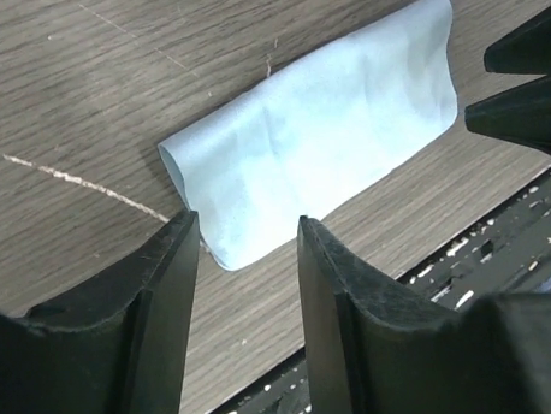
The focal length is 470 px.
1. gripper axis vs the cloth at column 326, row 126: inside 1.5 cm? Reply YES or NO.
NO
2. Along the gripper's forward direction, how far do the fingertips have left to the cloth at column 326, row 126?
55 mm in the pointing direction.
